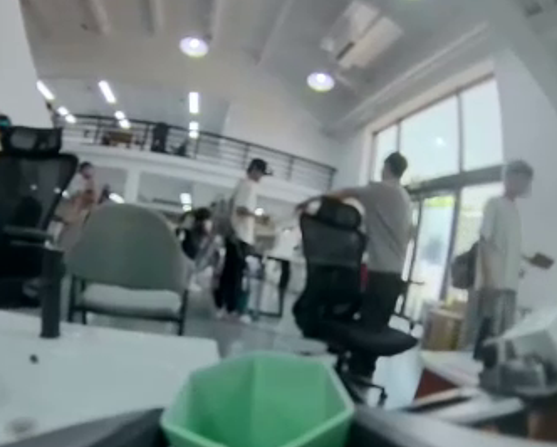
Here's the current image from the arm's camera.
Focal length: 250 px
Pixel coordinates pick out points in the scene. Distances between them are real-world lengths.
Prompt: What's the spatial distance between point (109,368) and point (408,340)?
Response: 1.205 meters.

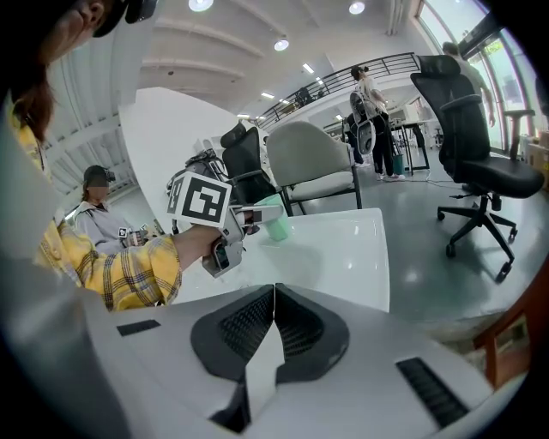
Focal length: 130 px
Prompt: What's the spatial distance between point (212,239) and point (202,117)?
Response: 3.392 meters.

